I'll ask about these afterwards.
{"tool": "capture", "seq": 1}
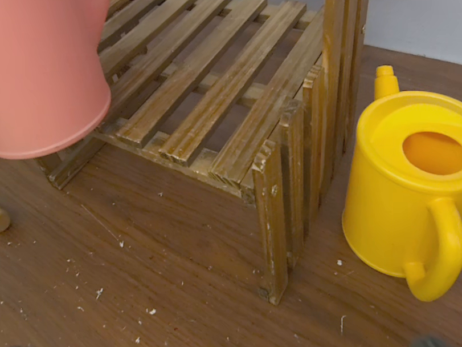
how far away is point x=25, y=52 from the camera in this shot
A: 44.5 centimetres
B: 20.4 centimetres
B

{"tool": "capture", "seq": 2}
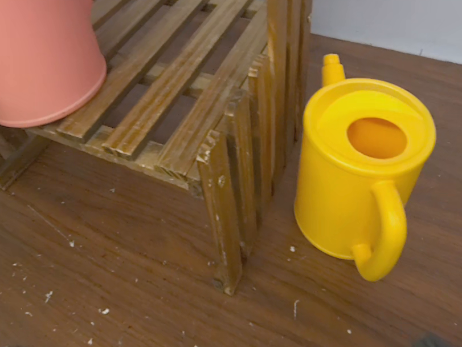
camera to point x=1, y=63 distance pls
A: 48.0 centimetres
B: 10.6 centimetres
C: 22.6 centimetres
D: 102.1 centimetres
C

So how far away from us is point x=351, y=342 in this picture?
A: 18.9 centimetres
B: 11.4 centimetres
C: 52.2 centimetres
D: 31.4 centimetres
D

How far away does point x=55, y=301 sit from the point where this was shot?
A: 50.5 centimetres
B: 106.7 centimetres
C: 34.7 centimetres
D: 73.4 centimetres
C

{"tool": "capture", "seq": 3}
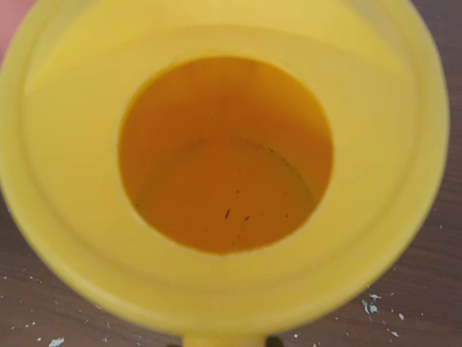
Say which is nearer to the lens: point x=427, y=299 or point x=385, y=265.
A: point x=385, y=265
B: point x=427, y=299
A

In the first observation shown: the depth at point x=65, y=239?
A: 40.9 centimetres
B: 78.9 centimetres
A

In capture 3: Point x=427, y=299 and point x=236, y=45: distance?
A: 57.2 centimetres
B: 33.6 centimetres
B

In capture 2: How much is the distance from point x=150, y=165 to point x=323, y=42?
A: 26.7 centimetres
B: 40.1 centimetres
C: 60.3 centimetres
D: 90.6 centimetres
B

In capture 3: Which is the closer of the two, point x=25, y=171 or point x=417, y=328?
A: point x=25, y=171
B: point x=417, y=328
A

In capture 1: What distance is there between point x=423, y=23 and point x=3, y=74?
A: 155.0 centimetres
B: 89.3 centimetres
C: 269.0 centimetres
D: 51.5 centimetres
D

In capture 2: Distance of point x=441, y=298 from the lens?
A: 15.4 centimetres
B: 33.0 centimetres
B

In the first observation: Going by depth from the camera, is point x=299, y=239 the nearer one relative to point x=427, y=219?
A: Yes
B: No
B

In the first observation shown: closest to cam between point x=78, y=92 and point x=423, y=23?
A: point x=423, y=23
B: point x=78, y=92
B

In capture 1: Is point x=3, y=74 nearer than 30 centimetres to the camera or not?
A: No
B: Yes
B

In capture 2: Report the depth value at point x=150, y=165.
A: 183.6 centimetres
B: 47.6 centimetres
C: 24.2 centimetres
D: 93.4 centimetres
C

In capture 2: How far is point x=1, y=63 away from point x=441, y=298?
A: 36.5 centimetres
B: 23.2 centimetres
A

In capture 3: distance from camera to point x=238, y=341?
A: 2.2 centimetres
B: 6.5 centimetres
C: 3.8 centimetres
B

